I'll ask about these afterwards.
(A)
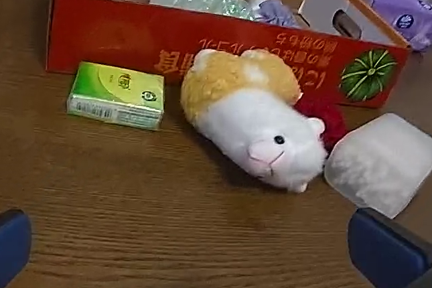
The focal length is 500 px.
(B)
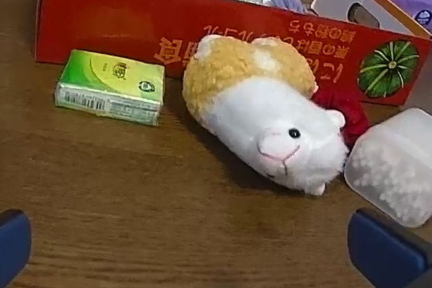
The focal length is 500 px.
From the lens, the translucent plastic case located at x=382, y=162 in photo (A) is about 0.33 meters away.
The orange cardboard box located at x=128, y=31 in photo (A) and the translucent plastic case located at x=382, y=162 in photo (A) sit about 0.21 meters from each other.
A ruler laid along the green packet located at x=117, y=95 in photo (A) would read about 0.07 meters.
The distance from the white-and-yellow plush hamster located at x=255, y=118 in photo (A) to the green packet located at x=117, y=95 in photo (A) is 0.10 meters.
